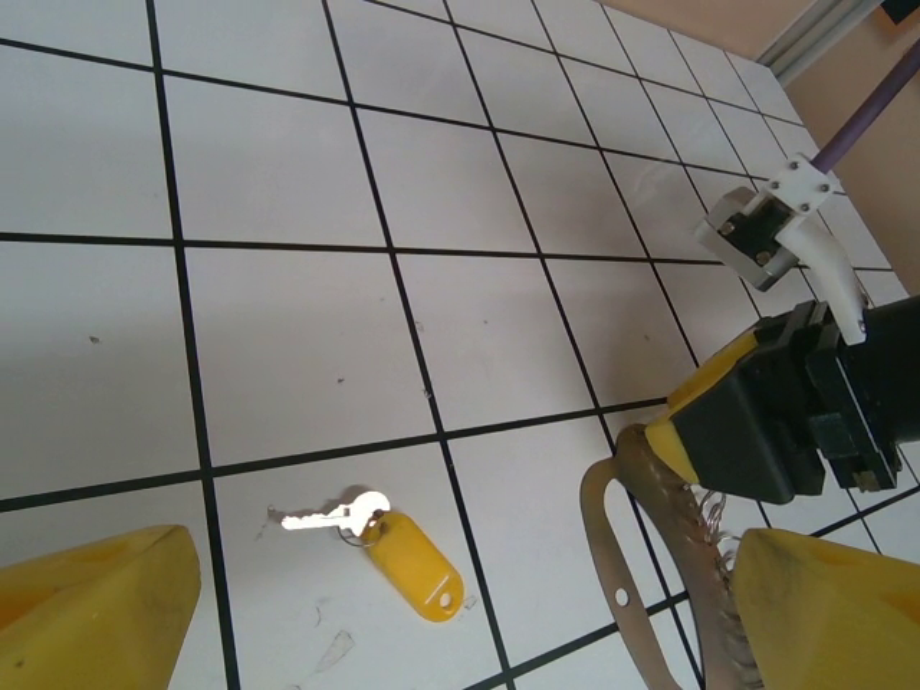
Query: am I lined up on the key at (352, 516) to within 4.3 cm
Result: No.
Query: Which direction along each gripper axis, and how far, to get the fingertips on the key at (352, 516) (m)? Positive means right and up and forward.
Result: -0.043, -0.086, 0.101
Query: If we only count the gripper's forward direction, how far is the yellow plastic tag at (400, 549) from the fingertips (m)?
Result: 0.094
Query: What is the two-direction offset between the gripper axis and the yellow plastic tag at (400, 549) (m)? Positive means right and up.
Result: -0.024, -0.096
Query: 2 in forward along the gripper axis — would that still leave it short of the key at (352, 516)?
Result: Yes.
